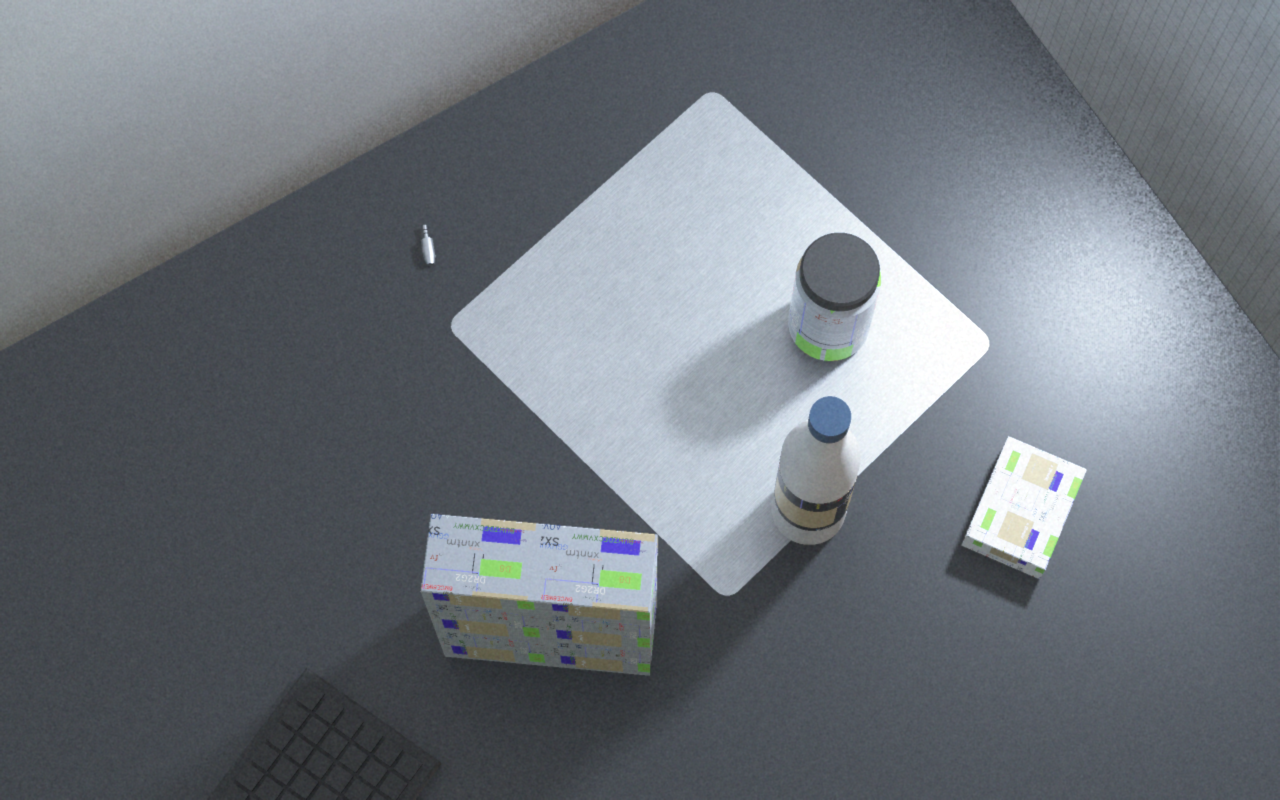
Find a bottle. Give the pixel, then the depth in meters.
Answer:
(816, 474), 1.667 meters

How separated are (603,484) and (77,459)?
42.9cm

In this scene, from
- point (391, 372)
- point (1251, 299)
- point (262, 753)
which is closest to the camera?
point (262, 753)

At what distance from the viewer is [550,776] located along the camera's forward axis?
175.5 centimetres

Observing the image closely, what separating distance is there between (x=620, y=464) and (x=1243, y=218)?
0.660 metres

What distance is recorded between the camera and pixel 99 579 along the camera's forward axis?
5.933 feet

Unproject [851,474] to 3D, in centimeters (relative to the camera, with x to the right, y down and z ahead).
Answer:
(15.7, 5.5, 168.3)

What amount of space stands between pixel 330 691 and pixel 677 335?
40.7 centimetres

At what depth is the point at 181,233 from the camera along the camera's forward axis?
2417mm

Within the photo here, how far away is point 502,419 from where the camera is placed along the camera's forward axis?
6.076ft

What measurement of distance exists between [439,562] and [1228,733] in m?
0.639

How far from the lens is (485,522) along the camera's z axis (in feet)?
5.279

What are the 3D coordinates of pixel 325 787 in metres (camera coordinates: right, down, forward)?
(-0.241, 0.297, 1.736)

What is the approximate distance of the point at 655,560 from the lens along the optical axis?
1.615 m

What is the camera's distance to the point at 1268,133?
1.960 m

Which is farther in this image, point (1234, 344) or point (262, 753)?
point (1234, 344)

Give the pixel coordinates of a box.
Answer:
(1024, 507)

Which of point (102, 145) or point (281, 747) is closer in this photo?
point (281, 747)

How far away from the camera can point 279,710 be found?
5.770 feet
